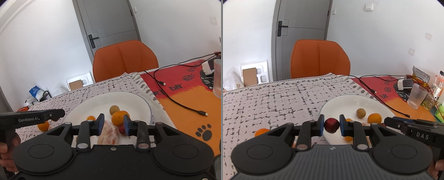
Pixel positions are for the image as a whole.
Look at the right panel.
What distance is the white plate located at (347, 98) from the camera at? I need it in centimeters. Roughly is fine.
29 cm
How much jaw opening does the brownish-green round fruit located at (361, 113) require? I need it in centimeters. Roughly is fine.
3 cm
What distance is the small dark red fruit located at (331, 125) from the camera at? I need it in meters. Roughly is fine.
0.12 m
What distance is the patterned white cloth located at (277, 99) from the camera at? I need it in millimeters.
285 mm
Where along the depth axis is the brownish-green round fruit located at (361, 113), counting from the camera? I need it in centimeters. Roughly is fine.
26 cm
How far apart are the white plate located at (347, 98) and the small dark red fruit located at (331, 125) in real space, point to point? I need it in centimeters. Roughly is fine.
18 cm
